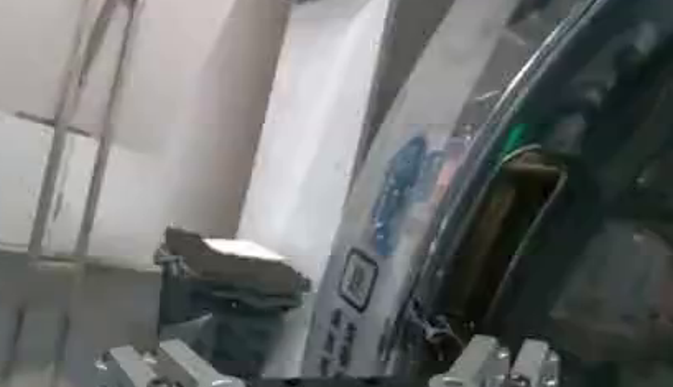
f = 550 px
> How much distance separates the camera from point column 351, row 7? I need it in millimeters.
About 1728 mm.
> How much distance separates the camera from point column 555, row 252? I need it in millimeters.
About 216 mm.
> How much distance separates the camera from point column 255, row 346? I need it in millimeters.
About 1515 mm.
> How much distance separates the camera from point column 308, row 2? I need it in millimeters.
About 1947 mm.
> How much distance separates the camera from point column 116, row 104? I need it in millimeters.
About 1342 mm.
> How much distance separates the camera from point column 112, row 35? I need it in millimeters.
About 1287 mm.
